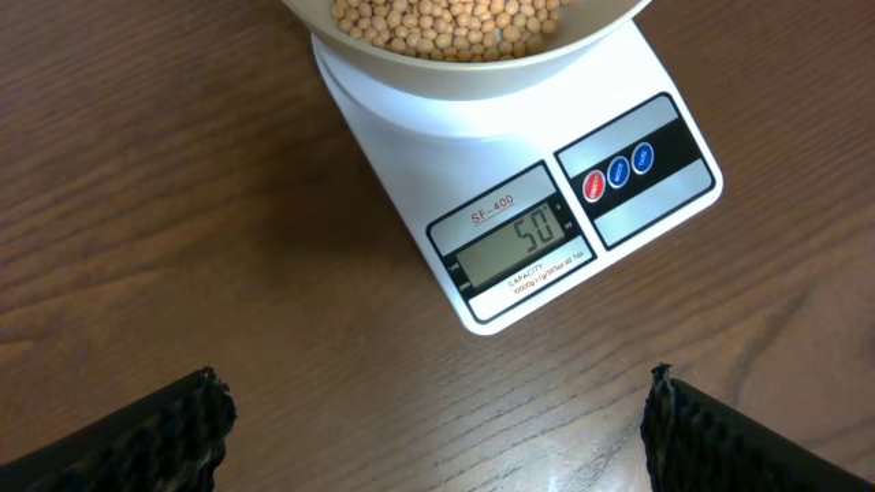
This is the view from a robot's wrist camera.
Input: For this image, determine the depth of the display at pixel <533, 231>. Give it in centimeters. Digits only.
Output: 21.5
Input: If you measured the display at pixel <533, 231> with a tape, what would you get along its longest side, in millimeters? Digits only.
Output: 50
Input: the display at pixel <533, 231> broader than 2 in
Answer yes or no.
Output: no
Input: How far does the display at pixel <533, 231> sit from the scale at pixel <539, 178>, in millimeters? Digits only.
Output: 26
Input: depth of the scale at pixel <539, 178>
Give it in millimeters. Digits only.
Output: 215
